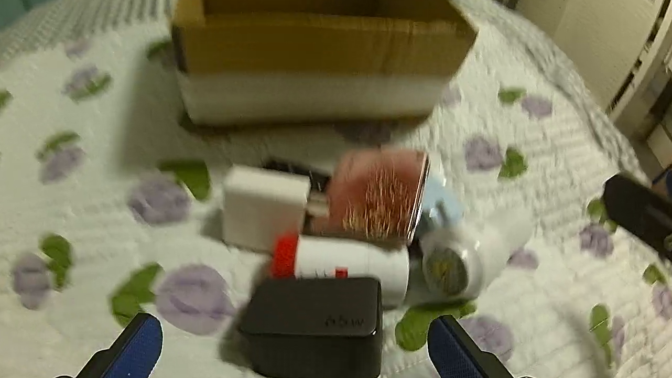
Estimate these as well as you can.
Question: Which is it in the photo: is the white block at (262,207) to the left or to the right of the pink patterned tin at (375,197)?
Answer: left

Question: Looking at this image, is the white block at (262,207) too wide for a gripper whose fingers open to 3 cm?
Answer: yes

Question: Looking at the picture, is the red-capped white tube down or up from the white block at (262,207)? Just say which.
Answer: down

